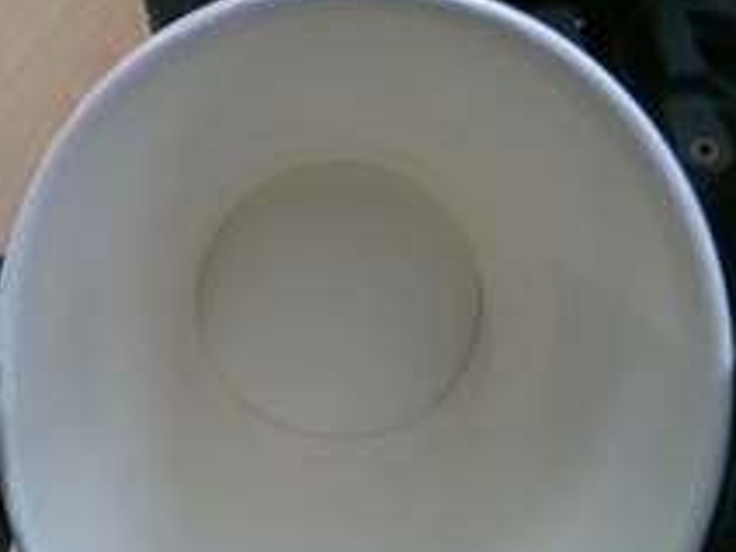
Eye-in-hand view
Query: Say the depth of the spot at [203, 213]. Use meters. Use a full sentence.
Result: From where the picture was taken, the spot at [203, 213] is about 0.107 m away.
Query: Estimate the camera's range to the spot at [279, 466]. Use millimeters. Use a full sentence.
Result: Measured from the camera, the spot at [279, 466] is 113 mm away.
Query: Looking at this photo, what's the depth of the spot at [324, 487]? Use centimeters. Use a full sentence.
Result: Seen from the camera, the spot at [324, 487] lies at a depth of 11.0 cm.
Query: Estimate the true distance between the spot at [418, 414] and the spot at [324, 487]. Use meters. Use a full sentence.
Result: Taking depth into account, the spot at [418, 414] and the spot at [324, 487] are 0.023 m apart.
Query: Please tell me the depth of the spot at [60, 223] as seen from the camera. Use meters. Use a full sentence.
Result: The spot at [60, 223] has a depth from the camera of 0.073 m.
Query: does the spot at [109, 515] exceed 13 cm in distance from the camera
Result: nope
